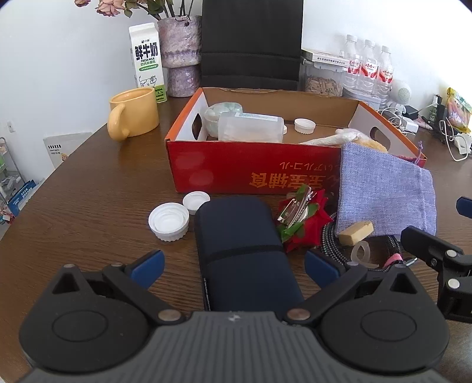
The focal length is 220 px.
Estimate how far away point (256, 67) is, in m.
0.49
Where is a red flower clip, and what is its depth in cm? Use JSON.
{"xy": [303, 218], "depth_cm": 18.2}
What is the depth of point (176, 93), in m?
0.57
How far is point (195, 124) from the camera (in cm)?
30.7
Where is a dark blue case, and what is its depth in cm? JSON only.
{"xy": [242, 244], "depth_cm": 17.2}
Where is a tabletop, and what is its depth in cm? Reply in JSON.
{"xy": [88, 212], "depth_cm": 23.6}
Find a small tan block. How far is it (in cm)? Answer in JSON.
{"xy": [355, 232], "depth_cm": 17.6}
